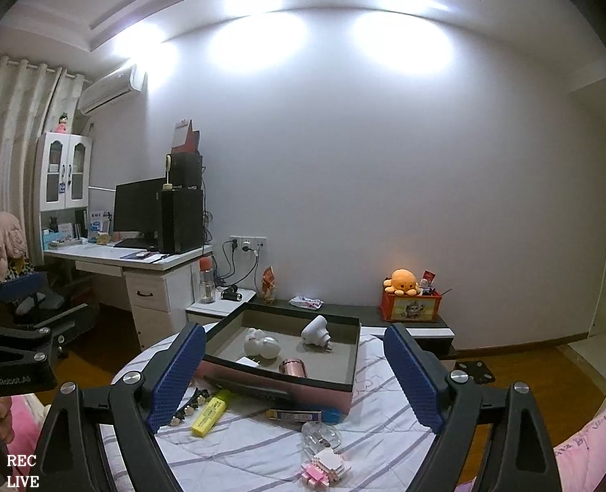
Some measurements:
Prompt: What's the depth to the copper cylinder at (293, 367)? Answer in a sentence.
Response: From the lens, the copper cylinder at (293, 367) is about 36.1 centimetres away.

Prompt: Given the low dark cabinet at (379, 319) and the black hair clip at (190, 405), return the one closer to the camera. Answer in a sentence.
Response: Of the low dark cabinet at (379, 319) and the black hair clip at (190, 405), the shallower in depth is the black hair clip.

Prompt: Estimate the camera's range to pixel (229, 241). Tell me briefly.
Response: Pixel (229, 241) appears at a camera distance of 156.0 centimetres.

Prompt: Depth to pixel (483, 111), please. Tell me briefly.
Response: The scene depth at pixel (483, 111) is 120.8 centimetres.

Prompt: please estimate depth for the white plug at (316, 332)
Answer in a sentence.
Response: Measured from the camera, the white plug at (316, 332) is 48.8 centimetres away.

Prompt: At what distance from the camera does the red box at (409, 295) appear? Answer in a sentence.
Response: The scene depth at the red box at (409, 295) is 123.9 centimetres.

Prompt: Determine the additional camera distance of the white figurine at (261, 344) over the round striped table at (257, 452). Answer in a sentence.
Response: In this image, the white figurine at (261, 344) is behind the round striped table at (257, 452) by roughly 20.2 centimetres.

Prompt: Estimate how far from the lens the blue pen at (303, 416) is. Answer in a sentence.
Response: The blue pen at (303, 416) lies at roughly 28.2 centimetres from the camera.

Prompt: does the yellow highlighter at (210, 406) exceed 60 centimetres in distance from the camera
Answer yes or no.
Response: no

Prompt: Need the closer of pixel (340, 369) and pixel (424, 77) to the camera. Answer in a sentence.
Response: Comparing pixel (340, 369) with pixel (424, 77), the nearer to the camera is pixel (340, 369).

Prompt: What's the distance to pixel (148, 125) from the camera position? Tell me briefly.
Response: The picture puts pixel (148, 125) at a depth of 153.2 centimetres.

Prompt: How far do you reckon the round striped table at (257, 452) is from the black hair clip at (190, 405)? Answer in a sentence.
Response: The black hair clip at (190, 405) lies at a distance from the round striped table at (257, 452) of about 12.6 centimetres.

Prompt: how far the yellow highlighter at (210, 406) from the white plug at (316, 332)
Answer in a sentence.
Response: The vector from the yellow highlighter at (210, 406) to the white plug at (316, 332) has a length of 26.0 centimetres.

